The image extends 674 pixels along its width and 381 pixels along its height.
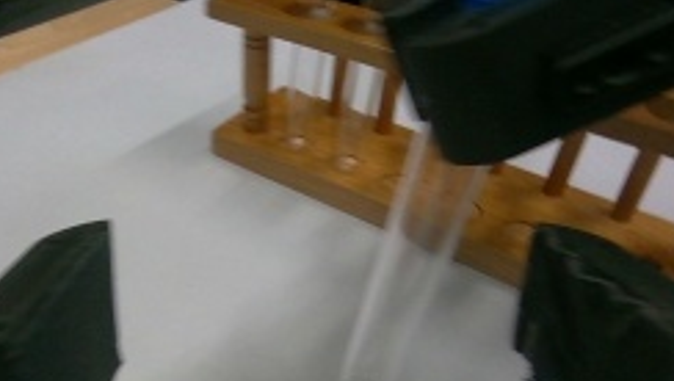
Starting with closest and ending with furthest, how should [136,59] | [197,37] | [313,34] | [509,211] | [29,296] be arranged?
[29,296] → [313,34] → [509,211] → [136,59] → [197,37]

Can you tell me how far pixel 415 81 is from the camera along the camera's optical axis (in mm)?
99

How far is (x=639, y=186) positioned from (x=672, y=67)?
0.657 ft

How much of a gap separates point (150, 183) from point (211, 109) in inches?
3.27

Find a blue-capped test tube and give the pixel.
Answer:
[410, 269]

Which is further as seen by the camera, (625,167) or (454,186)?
(625,167)

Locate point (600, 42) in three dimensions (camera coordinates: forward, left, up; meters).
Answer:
(0.093, -0.037, 0.021)

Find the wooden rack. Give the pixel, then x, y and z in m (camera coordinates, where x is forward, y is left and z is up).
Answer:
(506, 186), at (0.302, -0.080, 0.001)

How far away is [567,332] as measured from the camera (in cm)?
8.9

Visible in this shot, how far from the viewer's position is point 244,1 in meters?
0.279

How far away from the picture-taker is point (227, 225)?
282 millimetres

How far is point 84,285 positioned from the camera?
81 mm

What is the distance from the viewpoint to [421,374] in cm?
22.4

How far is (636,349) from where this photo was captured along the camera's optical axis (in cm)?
7.6

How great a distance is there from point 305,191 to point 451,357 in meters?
0.114

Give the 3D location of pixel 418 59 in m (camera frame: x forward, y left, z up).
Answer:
(0.095, -0.012, 0.020)

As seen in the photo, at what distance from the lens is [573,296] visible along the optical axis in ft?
0.285

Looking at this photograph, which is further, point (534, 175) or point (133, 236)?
point (534, 175)

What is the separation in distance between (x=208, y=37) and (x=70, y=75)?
0.109 meters
